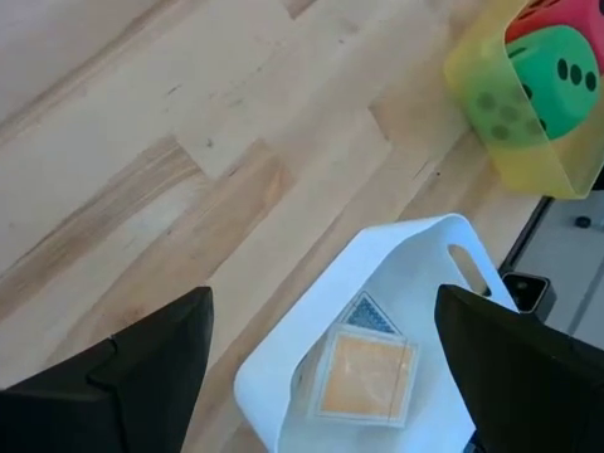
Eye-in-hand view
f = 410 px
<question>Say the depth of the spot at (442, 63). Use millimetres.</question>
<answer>I'd say 382 mm.</answer>
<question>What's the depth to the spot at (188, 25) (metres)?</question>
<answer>About 0.258 m.</answer>
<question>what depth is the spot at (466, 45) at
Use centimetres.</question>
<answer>It's about 36.8 cm away.</answer>
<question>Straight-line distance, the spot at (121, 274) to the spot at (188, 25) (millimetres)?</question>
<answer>My estimate is 162 mm.</answer>
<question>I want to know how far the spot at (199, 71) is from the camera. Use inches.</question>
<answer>10.3 in from the camera.</answer>
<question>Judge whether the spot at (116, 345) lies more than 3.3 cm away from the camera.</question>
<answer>yes</answer>
